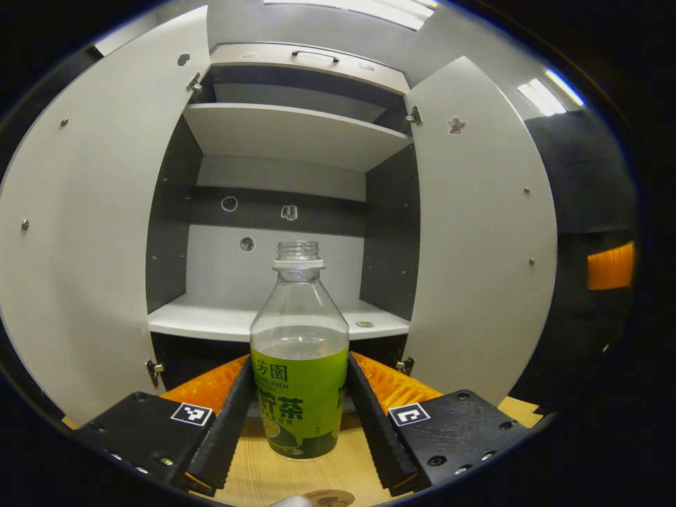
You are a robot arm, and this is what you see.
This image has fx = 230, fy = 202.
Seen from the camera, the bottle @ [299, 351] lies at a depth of 101 mm.
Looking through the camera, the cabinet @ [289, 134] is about 437 mm away.
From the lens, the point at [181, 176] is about 363 mm away.
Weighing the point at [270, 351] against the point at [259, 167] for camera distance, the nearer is the point at [270, 351].
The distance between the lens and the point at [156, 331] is 233 mm.
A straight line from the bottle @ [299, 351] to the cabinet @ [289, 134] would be 503 mm long.
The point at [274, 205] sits 546 mm from the camera.
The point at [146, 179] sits 216 mm from the camera.
